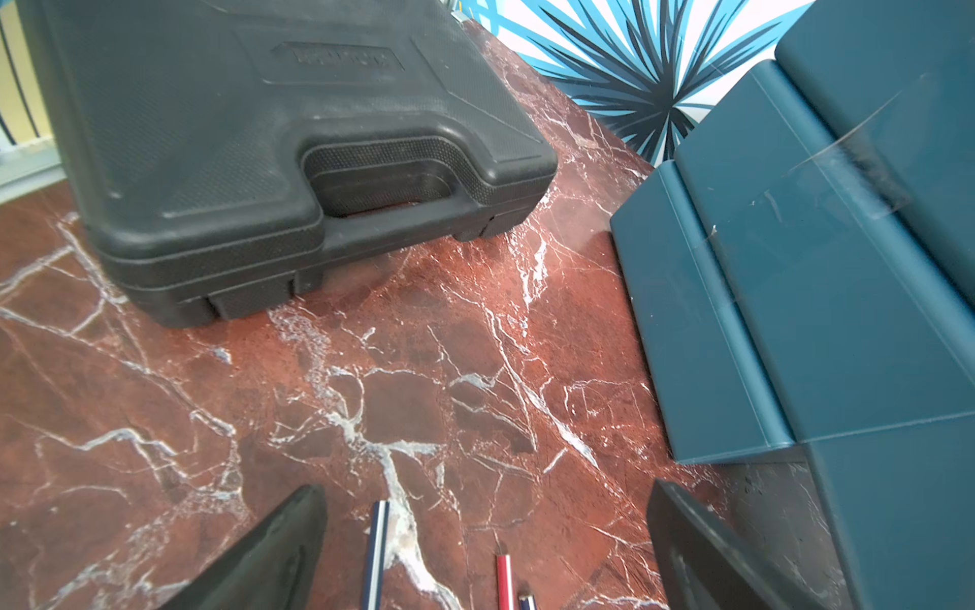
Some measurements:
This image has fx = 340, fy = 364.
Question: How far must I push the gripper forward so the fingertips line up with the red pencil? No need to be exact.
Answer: 3 centimeters

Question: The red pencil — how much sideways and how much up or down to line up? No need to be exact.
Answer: 1 centimeter right and 9 centimeters down

